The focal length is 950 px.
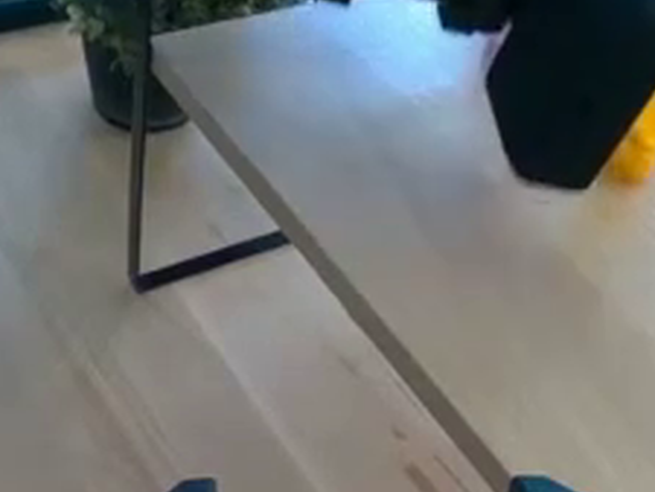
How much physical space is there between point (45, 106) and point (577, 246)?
0.37 meters

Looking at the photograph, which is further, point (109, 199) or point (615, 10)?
point (109, 199)

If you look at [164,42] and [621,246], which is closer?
[621,246]

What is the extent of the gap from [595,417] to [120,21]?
0.29m

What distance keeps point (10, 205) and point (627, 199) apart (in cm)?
32.8

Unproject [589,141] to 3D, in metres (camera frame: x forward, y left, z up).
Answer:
(0.273, -0.073, 0.029)

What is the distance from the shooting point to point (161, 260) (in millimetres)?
512

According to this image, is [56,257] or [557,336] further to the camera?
[56,257]

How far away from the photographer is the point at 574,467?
0.27 metres

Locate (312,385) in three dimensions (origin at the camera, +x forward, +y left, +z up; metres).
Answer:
(0.469, 0.008, -0.071)

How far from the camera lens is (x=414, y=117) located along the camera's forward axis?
0.39 meters

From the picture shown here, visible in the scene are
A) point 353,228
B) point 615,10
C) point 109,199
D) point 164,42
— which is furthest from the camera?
point 109,199

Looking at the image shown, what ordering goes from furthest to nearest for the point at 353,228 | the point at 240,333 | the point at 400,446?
1. the point at 240,333
2. the point at 400,446
3. the point at 353,228

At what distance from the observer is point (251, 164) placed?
0.35 metres

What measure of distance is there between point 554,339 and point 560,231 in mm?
56

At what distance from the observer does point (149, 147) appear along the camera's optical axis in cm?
57.9

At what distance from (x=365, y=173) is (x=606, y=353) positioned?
0.358 ft

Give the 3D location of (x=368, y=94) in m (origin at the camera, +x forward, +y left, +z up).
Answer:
(0.392, -0.016, 0.060)

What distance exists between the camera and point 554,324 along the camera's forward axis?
31.5 cm

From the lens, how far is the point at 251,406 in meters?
0.45

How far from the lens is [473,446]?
278 millimetres

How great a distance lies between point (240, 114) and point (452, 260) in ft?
0.33

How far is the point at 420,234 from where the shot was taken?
0.34 metres
